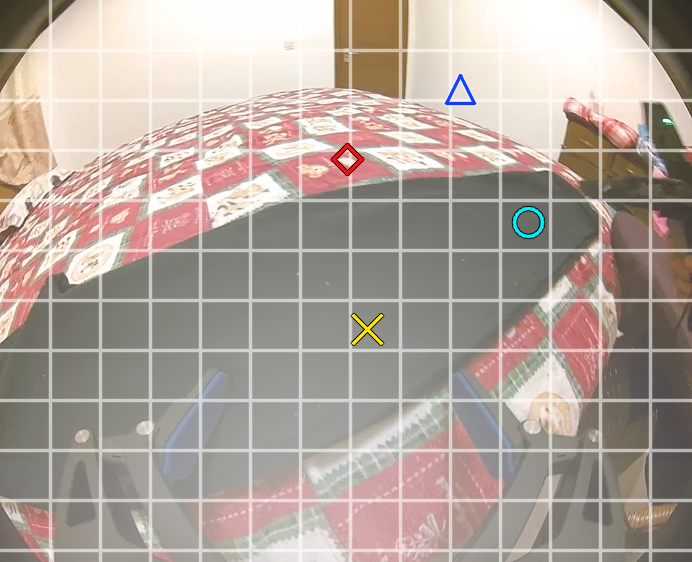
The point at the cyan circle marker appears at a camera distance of 20 centimetres.
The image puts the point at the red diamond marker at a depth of 27 centimetres.
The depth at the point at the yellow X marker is 13 centimetres.
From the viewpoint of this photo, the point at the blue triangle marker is 165 centimetres away.
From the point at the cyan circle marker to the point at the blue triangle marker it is 246 centimetres.
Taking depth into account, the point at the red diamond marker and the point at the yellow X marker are 23 centimetres apart.
